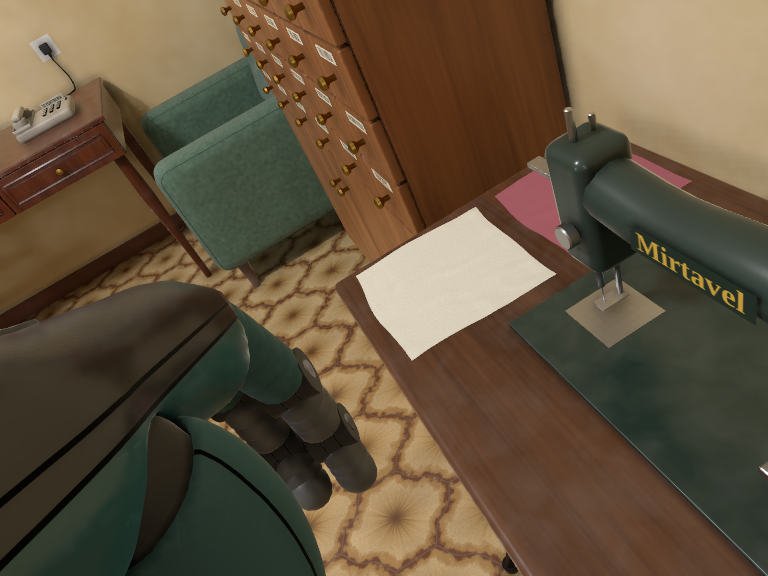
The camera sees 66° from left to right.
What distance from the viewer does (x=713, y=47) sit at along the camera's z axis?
667 mm

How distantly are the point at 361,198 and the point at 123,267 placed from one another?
196.6cm

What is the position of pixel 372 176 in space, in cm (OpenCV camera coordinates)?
(-2.1, -20.3, 108.0)

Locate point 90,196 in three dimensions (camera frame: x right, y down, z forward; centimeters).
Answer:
(-135.5, -42.2, 273.3)

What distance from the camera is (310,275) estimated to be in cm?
225.4

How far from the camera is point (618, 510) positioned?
1.580ft

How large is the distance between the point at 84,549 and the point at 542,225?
0.750m

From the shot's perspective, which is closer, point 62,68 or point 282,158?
point 282,158

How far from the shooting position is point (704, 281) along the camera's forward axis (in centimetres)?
39.5

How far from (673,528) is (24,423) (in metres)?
0.503

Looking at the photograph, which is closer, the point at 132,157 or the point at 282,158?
the point at 282,158

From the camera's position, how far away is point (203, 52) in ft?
8.589

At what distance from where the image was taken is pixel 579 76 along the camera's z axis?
927mm

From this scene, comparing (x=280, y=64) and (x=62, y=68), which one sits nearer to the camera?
(x=280, y=64)

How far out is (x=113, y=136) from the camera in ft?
6.773

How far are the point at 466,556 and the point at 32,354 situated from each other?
4.445 ft

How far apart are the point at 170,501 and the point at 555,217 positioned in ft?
2.434

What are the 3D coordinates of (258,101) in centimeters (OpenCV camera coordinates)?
(-53.9, -80.1, 254.3)

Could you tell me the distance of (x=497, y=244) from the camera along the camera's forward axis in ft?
2.532

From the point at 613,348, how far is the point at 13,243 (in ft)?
9.414

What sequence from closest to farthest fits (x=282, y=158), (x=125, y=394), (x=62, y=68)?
(x=125, y=394)
(x=282, y=158)
(x=62, y=68)

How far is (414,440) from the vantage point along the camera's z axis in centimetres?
154.4

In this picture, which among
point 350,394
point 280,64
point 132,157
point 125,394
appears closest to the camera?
point 125,394
